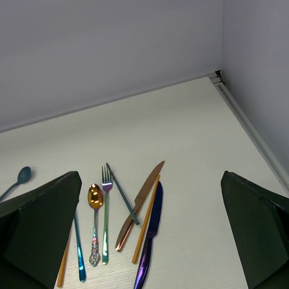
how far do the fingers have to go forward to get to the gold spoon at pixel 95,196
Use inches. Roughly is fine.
The gold spoon at pixel 95,196: 6 inches.
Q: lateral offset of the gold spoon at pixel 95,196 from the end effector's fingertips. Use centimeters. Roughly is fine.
Something like 11 centimeters left.
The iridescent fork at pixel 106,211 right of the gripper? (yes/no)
no
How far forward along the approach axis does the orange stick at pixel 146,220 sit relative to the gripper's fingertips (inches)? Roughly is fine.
Looks like 4 inches.
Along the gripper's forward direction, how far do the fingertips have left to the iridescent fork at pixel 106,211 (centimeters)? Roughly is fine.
13 centimeters.
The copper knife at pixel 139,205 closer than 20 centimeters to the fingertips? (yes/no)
no
